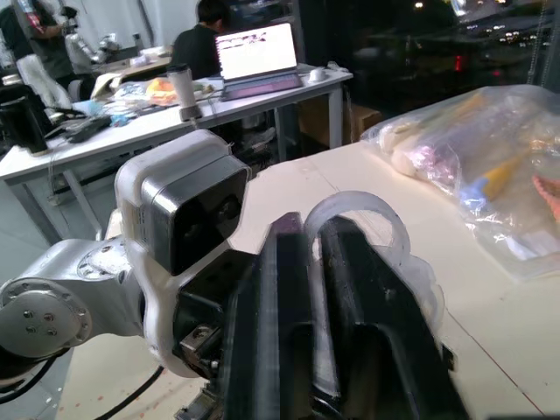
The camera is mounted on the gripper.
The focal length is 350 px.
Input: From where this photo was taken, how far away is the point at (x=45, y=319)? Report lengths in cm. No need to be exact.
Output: The point at (x=45, y=319) sits about 20 cm away.
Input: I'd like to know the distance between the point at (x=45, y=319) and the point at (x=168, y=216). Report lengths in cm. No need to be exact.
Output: Somewhere around 15 cm.
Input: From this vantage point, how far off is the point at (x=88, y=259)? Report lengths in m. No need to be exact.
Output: Maybe 0.21 m.
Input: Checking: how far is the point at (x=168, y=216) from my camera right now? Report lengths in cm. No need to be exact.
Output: Close to 12 cm.
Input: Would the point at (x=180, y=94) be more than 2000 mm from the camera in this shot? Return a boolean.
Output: False
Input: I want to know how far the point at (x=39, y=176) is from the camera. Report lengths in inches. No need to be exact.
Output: 45 in.
